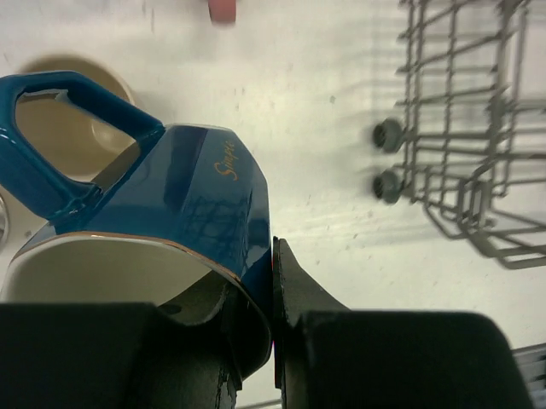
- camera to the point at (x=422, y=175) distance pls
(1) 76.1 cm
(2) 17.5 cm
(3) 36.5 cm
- (3)
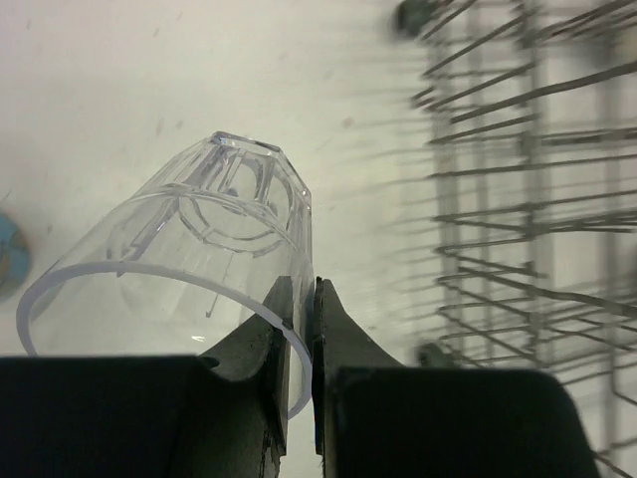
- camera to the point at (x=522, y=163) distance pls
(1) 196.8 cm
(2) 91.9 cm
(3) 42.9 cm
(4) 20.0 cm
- (3)
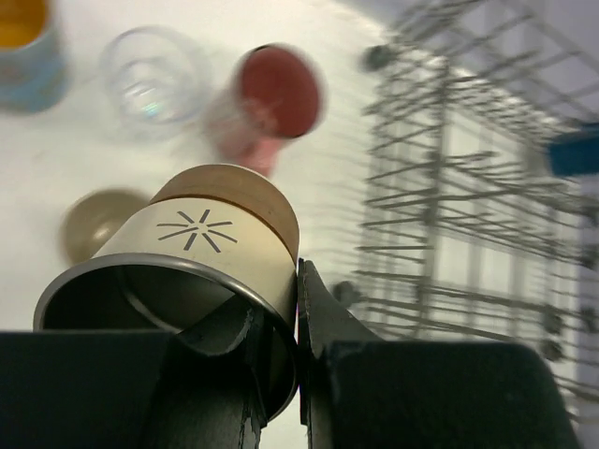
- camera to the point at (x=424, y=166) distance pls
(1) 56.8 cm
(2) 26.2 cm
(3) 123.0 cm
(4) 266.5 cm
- (1)
